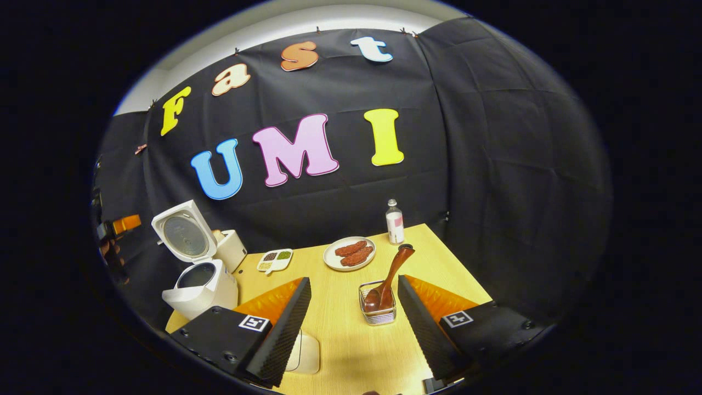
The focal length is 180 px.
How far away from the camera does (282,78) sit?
0.594 metres

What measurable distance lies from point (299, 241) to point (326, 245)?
201mm

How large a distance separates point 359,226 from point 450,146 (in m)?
0.700

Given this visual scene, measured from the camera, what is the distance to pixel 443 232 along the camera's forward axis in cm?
99.2

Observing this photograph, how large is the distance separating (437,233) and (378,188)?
52.9 cm

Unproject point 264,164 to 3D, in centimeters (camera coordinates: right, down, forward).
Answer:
(-40.0, -19.4, 72.4)

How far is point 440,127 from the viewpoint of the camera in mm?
788

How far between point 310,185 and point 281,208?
0.194 meters

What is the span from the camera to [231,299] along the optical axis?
0.356 m

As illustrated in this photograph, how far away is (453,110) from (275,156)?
0.942 meters

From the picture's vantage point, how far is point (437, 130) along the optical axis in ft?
2.596

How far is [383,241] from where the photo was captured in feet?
2.249

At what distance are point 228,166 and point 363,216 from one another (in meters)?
0.740

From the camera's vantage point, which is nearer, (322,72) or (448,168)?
(322,72)

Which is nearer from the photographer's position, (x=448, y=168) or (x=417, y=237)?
(x=417, y=237)

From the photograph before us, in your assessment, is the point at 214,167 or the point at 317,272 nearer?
the point at 317,272

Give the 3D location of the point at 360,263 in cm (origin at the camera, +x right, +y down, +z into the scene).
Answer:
(3.0, 23.9, 56.5)

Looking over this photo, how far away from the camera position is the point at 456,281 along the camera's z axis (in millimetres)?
375

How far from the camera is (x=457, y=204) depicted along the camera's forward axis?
0.863m

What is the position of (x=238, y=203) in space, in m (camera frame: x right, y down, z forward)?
(-0.570, 0.008, 0.759)

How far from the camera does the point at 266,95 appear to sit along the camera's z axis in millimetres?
610
